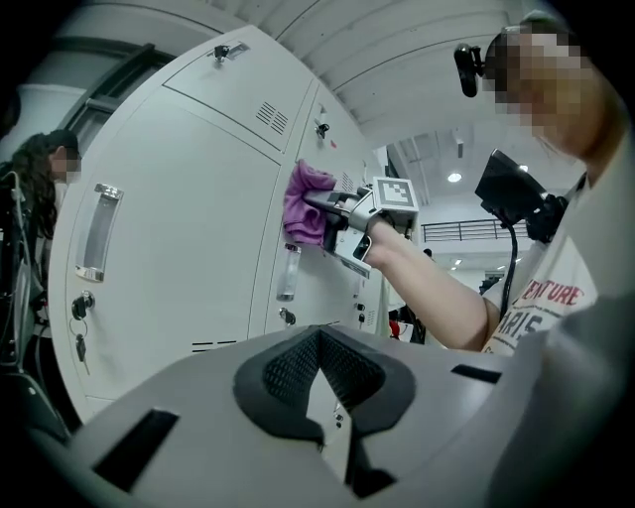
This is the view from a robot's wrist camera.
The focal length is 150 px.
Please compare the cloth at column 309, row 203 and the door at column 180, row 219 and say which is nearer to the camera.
The door, I think.
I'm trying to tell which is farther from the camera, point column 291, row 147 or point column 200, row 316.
Looks like point column 291, row 147.
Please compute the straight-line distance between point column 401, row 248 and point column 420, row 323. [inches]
It's about 91.0 inches.
